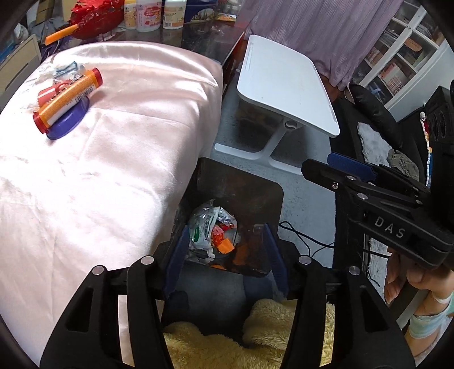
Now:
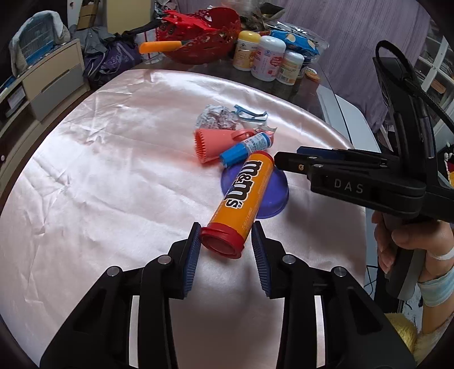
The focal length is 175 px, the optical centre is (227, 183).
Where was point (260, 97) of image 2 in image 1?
[110, 46]
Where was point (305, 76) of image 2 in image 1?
[212, 20]
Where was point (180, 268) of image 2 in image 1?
on the gripper
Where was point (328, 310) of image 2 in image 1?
on the gripper
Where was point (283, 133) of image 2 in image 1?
[114, 68]
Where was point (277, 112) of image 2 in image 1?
[119, 53]
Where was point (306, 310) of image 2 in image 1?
on the gripper
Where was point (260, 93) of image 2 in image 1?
[111, 43]
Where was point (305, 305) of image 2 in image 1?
on the gripper
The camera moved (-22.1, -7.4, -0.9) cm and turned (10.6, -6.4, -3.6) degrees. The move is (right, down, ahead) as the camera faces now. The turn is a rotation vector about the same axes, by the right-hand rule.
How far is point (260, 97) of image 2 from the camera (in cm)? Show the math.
In image 1: (110, 46)
Lens distortion: too large to triangulate
Estimated depth ≈ 25.3 cm
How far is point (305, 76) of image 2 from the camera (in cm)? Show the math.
In image 1: (212, 20)
Lens distortion: too large to triangulate
Estimated depth ≈ 44.3 cm
